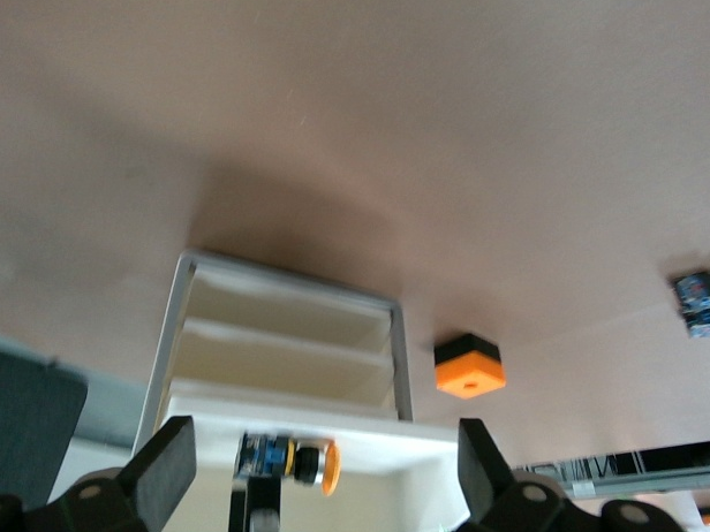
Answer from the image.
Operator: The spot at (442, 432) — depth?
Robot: about 15.7in
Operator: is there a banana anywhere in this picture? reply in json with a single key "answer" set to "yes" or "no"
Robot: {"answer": "no"}
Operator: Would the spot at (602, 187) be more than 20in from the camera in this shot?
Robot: no
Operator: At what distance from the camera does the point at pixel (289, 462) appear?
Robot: about 14.7in
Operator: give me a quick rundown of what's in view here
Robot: a pale, beige-looking surface fills most of the view, with a white divided tray with a grey rim sitting near the bottom. to the right there's a small orange and black block, and a bluish patterned item sits at the right edge. dark gripper parts show along the bottom, with a small blue, black and orange object between them.
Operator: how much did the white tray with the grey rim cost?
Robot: i can't tell what it cost from a photo.
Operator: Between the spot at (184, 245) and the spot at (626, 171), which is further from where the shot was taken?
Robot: the spot at (184, 245)
